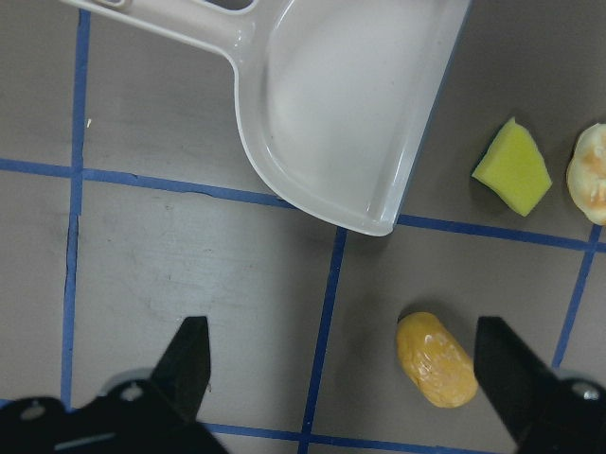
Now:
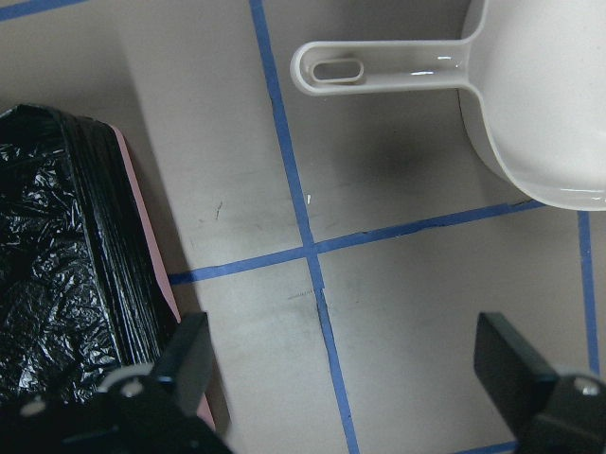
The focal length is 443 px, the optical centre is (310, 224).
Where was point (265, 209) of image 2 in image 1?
[43, 117]
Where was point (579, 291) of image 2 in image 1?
[319, 302]
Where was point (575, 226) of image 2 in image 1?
[331, 240]
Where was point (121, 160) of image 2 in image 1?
out of view
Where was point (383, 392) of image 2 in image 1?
[111, 336]
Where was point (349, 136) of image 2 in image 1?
[144, 78]
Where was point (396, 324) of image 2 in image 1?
[140, 275]
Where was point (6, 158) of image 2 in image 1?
out of view
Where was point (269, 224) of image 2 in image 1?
[42, 133]
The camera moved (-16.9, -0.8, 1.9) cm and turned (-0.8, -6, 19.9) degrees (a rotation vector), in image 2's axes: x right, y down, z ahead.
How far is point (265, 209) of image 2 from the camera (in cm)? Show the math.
In image 1: (43, 117)
Lens distortion: small
With the camera's turn undone = (43, 117) rotated by (0.8, 6, -19.9) degrees = (82, 201)
Shift in x = 82 - 265 = -183 px
Pixels from centre = 82 - 310 = -228 px
Depth = (focal length * move right - pixels from centre * move ahead) / shift = (443 * (-16.9) - (-228) * 1.9) / (-183) = (-7486.7 - (-433.2)) / (-183) = -7053.5 / (-183) = 38.5 cm
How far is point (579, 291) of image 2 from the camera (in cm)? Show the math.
In image 1: (319, 302)
Lens distortion: small
With the camera's turn undone = (319, 302) rotated by (0.8, 6, -19.9) degrees = (390, 281)
Shift in x = 390 - 579 = -189 px
Pixels from centre = 390 - 310 = 80 px
Depth = (focal length * move right - pixels from centre * move ahead) / shift = (443 * (-16.9) - 80 * 1.9) / (-189) = (-7486.7 - 152) / (-189) = -7638.7 / (-189) = 40.4 cm
